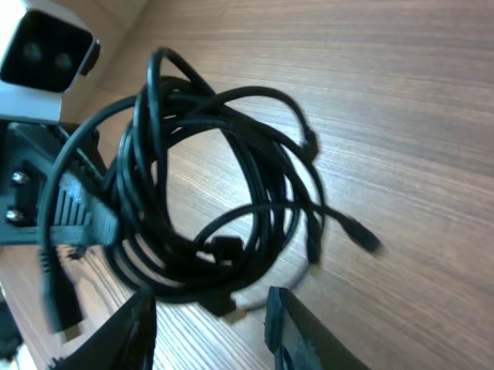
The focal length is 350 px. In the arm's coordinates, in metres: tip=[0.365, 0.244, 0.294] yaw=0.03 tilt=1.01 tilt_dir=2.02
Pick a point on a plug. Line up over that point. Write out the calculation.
Plug: pixel (59, 293)
Spot straight below the gripper: (392, 336)
Offset right in the picture ≈ -0.093 m
Offset up in the picture ≈ 0.011 m
Picture right, in the arm's axes = (cos(yaw), sin(yaw)) = (cos(0.03), sin(0.03)) = (1.000, 0.030)
Picture up, in the arm's axes = (-sin(yaw), cos(yaw)) = (-0.030, 1.000)
Move = offset right × picture right + offset up × picture up = -0.093 × (1.000, 0.030) + 0.011 × (-0.030, 1.000) = (-0.093, 0.008) m
Goal = tip + move = (0.365, 0.244) + (-0.093, 0.008) = (0.272, 0.252) m
Length of the move = √((-0.093)² + 0.008²) = 0.093 m
Lined up before the move (within 0.02 m)? 0.093 ≥ 0.02, so no
